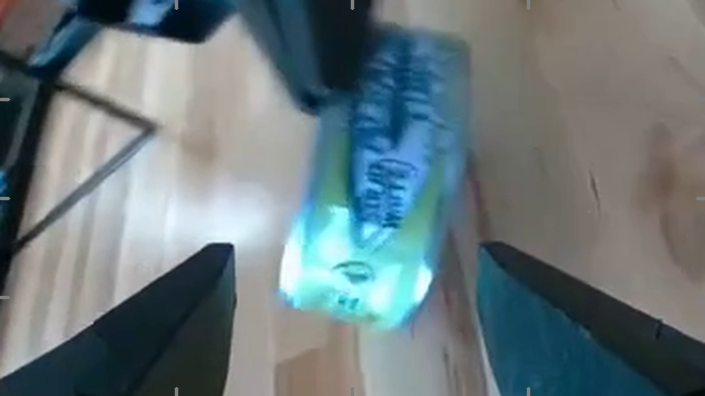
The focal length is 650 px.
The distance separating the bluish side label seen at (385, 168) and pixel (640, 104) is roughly 8.7 centimeters.
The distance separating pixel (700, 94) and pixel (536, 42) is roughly 5.8 centimeters.
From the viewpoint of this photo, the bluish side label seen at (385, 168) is 13.9 centimeters away.
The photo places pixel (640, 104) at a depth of 18.3 centimeters.
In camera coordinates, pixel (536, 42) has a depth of 21.6 centimeters.
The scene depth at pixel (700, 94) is 17.2 centimeters.
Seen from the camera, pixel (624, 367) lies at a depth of 7.0 centimeters.
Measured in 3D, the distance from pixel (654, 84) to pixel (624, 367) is 13.4 centimeters.
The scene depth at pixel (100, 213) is 42.4 centimeters.
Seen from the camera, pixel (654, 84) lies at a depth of 18.2 centimeters.
